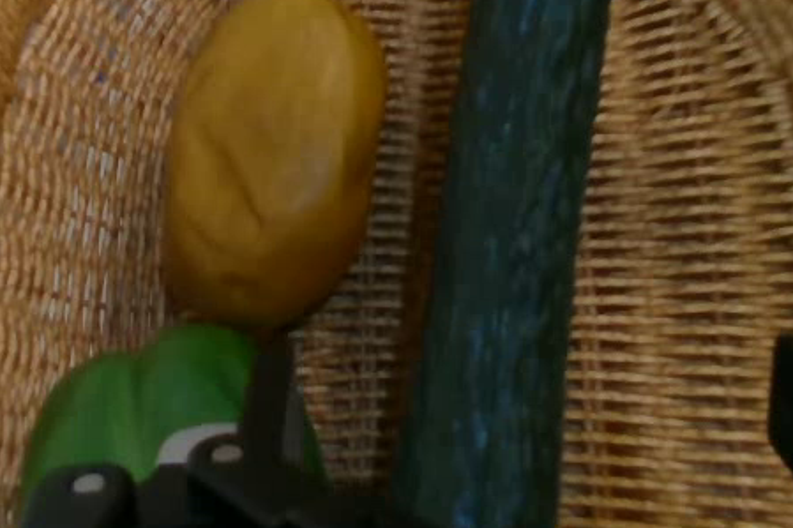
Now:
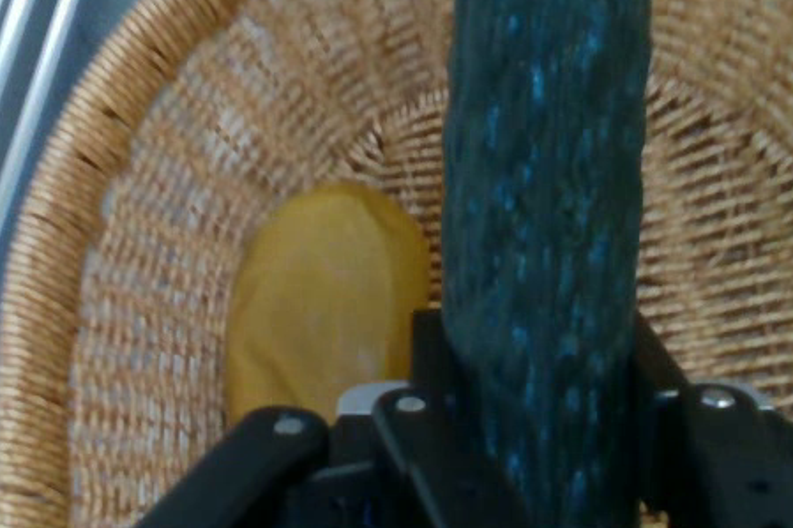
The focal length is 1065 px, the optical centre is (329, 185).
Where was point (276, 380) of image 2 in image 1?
[226, 166]
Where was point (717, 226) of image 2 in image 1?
[664, 84]
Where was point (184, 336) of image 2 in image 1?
[116, 134]
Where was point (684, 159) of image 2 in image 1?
[639, 20]
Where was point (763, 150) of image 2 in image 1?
[715, 19]
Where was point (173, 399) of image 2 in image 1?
[98, 195]
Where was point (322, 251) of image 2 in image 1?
[286, 40]
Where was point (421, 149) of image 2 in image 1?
out of view
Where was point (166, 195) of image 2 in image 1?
out of view
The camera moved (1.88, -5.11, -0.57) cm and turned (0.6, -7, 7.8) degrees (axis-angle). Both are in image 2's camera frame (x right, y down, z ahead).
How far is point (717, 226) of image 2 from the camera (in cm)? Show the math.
In image 1: (664, 84)
Lens distortion: small
With the camera's turn undone = (664, 84) rotated by (-0.6, 7, -7.8) degrees = (795, 35)
Disparity in y = 35 - 226 = -191 px
Pixels from centre = 35 - 185 = -150 px
Depth = (focal length × move down - pixels from centre × move ahead) / disparity = (1065 × (-5.11) - (-150) × (-0.57)) / (-191) = (-5442.15 - 85.5) / (-191) = -5527.65 / (-191) = 28.9 cm
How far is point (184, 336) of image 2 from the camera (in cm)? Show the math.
In image 1: (116, 134)
Lens distortion: small
With the camera's turn undone = (116, 134) rotated by (-0.6, 7, -7.8) degrees = (244, 166)
Disparity in y = 166 - 336 = -170 px
Pixels from centre = 166 - 185 = -19 px
Depth = (focal length × move down - pixels from centre × move ahead) / disparity = (1065 × (-5.11) - (-19) × (-0.57)) / (-170) = (-5442.15 - 10.83) / (-170) = -5452.98 / (-170) = 32.1 cm
